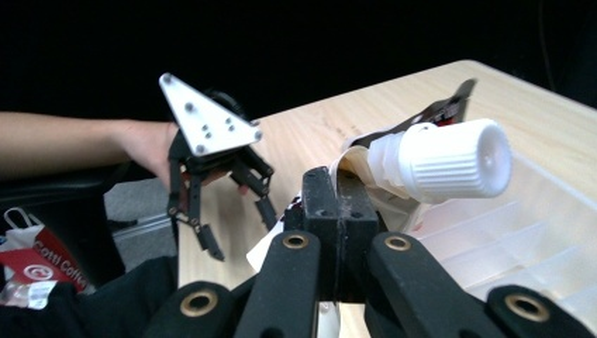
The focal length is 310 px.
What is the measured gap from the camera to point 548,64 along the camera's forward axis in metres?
1.298

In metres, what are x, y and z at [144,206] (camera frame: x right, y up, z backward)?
(-0.691, -0.168, -1.371)

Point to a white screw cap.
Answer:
(451, 164)

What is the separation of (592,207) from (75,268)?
1368mm

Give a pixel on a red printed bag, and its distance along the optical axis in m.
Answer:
(35, 271), 1.011 m

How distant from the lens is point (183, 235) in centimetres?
37.6

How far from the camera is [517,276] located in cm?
26.8

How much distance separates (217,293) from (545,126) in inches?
20.77

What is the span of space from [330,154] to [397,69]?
37.27 inches

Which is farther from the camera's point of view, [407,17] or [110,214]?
[110,214]

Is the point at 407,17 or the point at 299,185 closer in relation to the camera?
the point at 299,185

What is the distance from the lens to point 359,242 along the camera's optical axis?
0.250ft

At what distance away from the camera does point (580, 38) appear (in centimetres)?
117.2

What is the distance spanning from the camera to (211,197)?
0.423m

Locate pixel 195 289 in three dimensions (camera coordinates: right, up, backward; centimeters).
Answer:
(-1.9, -2.3, -5.7)

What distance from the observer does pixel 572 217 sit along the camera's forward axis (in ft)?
0.749

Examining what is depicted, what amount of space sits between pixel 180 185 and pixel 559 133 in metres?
0.486

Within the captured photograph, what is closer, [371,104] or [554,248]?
[554,248]

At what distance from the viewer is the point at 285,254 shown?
66 mm
